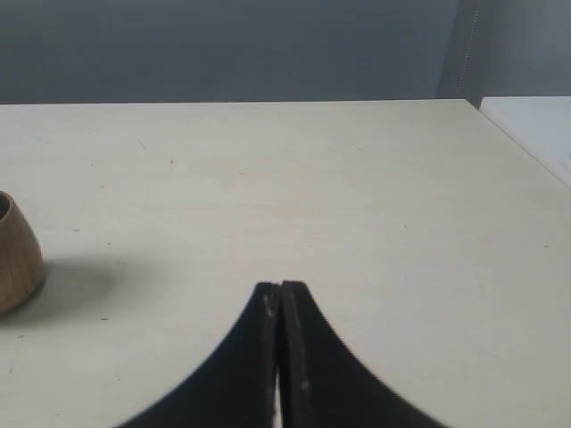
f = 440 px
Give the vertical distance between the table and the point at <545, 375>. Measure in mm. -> It's 0 mm up.
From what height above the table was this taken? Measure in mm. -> The camera is at 263 mm.
